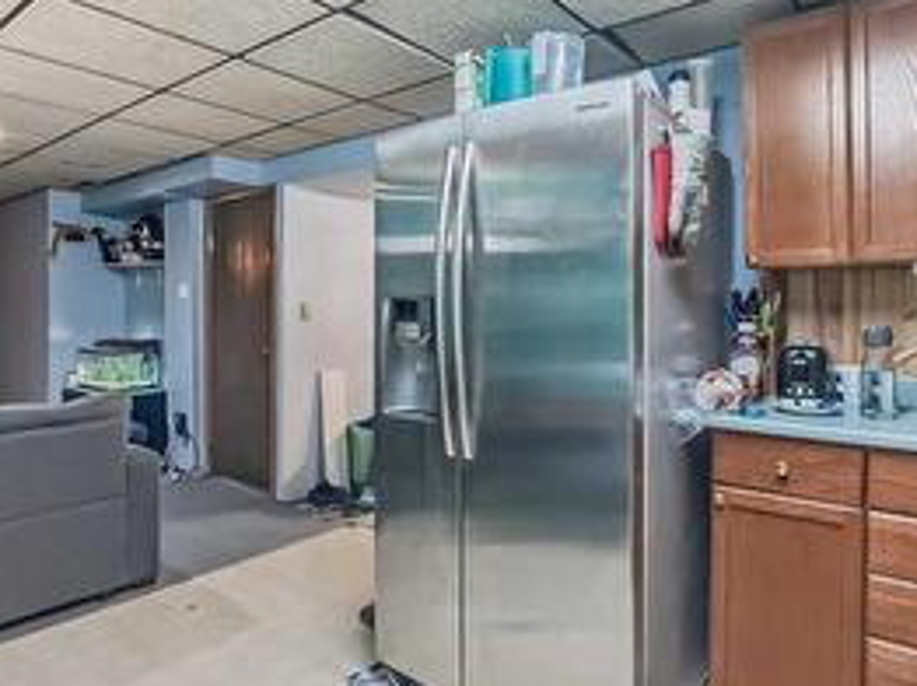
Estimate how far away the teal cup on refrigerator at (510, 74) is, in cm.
205.5
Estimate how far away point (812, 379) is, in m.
2.14
